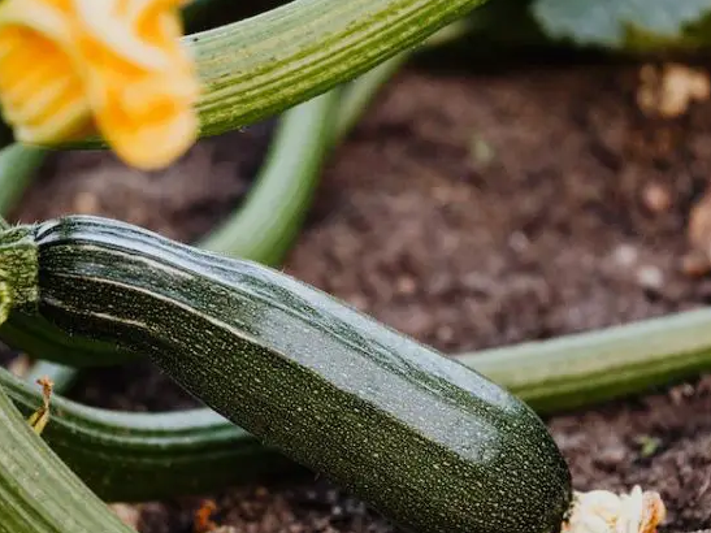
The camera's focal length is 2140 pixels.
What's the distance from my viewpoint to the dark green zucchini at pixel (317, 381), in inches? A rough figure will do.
The dark green zucchini at pixel (317, 381) sits about 24 inches away.
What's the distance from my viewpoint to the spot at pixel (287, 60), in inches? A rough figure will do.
The spot at pixel (287, 60) sits about 22 inches away.
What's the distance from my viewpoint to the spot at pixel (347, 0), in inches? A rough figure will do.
The spot at pixel (347, 0) sits about 22 inches away.
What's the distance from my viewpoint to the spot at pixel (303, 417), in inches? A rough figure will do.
The spot at pixel (303, 417) sits about 24 inches away.
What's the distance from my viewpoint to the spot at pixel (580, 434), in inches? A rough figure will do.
The spot at pixel (580, 434) sits about 29 inches away.
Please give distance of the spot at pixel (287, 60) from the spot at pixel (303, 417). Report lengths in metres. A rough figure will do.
It comes to 0.11 metres.
